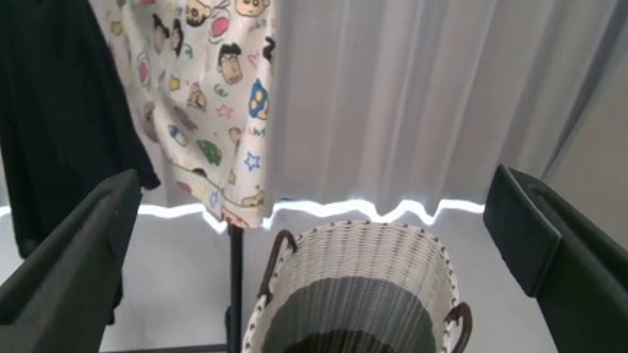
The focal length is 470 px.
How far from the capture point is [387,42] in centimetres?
148.5

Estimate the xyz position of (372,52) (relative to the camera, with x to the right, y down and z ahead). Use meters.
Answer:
(0.181, -0.387, 1.494)

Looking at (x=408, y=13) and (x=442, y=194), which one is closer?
(x=408, y=13)

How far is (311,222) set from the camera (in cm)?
171.7

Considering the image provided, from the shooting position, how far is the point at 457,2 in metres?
1.475

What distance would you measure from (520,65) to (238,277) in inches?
48.01

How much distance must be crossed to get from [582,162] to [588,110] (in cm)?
15.3

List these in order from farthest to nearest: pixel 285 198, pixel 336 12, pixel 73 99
1. pixel 285 198
2. pixel 336 12
3. pixel 73 99

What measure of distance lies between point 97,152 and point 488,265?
1.352 metres

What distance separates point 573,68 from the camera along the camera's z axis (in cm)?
162.5

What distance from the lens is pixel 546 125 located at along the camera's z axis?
174.5 centimetres

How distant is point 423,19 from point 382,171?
1.767 ft

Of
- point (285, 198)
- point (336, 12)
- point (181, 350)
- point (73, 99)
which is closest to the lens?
point (73, 99)

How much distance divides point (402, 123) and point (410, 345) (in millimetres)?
858

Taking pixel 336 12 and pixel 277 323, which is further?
pixel 336 12

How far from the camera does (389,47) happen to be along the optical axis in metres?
1.492

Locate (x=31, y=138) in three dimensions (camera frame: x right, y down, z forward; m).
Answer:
(-0.434, -0.059, 0.685)

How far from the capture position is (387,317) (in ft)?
3.404

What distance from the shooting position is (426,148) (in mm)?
1740

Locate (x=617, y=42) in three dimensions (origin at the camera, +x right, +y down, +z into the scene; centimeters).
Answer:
(88.9, -39.3, 144.1)

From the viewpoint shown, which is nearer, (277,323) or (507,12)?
(277,323)

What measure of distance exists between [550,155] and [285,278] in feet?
4.105

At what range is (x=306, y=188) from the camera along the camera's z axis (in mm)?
1739
